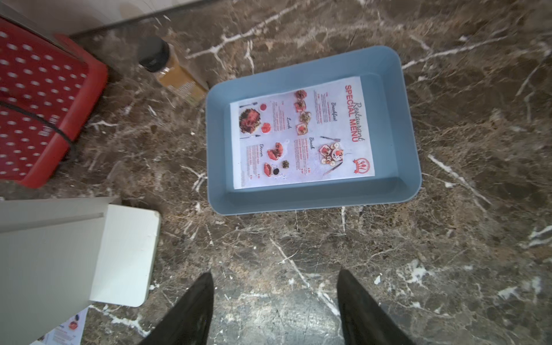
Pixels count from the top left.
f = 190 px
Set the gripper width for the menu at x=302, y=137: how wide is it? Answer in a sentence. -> The estimated width of the menu at x=302, y=137 is 13.6cm.
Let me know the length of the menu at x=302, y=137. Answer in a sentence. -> Lengthwise, the menu at x=302, y=137 comes in at around 20.8cm.
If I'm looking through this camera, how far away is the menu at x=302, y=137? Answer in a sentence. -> The camera is separated from the menu at x=302, y=137 by 29.2cm.
